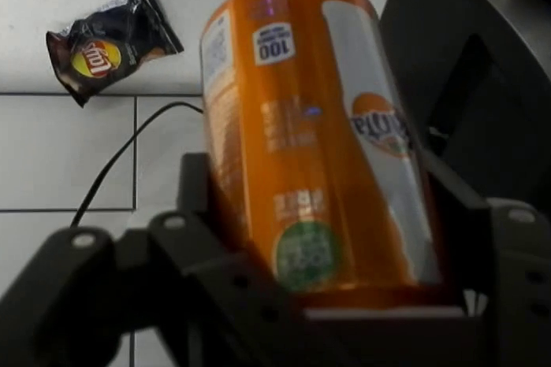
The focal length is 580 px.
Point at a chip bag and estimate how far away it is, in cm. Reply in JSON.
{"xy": [110, 44], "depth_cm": 72.3}
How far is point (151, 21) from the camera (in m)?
0.727
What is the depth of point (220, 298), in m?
0.090
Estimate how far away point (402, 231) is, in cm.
12.1
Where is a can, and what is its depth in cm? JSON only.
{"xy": [299, 96], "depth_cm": 14.0}
